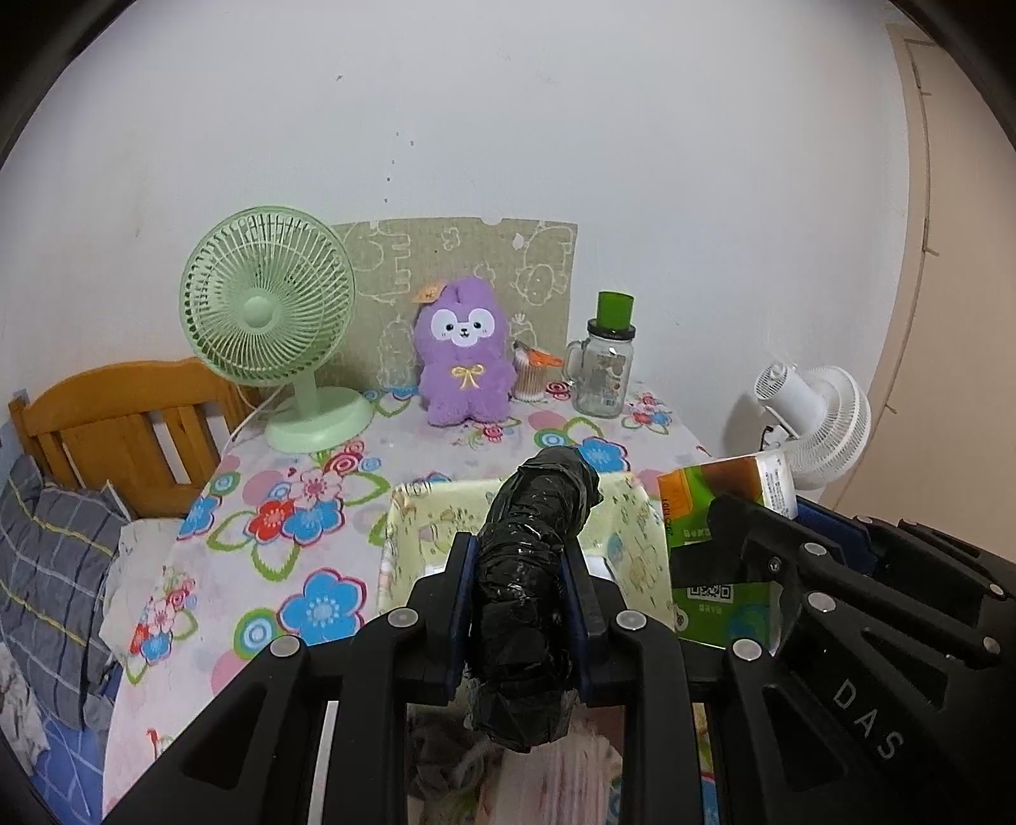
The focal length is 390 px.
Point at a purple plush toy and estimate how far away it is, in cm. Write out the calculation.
Location: (464, 353)
Endpoints: (419, 356), (506, 347)
Apparent span = √((506 - 419)² + (356 - 347)²) = 87 px
Real span ≈ 12.7 cm
Distance = focal length × real span / apparent span = 390 × 12.7 / 87 = 56.9 cm
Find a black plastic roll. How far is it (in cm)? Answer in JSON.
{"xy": [534, 572], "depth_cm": 9.5}
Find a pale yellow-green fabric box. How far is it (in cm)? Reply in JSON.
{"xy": [439, 508], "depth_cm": 29.6}
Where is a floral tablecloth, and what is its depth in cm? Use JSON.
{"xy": [305, 527], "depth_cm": 36.9}
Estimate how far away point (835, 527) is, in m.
0.096
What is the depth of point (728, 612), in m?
0.130
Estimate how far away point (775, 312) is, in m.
0.702
